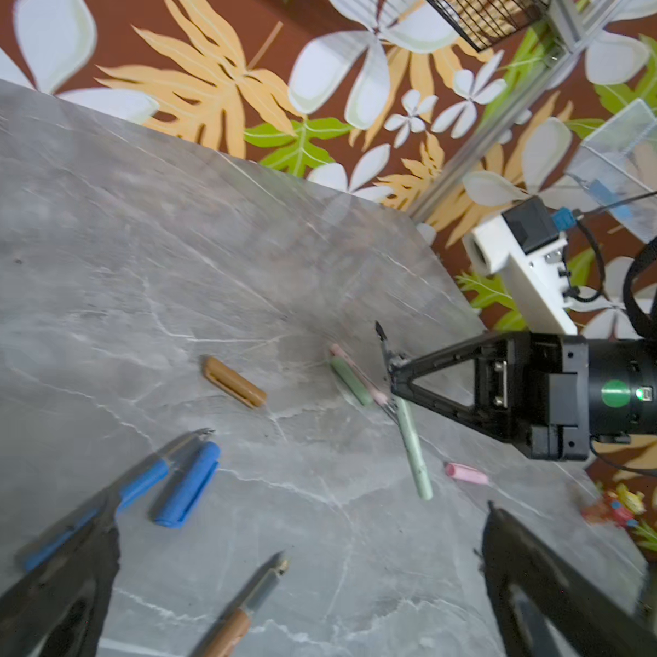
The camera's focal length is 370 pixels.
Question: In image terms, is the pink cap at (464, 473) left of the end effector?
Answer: no

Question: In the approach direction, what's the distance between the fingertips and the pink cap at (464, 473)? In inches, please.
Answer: ~9.2 in

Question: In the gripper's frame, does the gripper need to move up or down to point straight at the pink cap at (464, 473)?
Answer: down

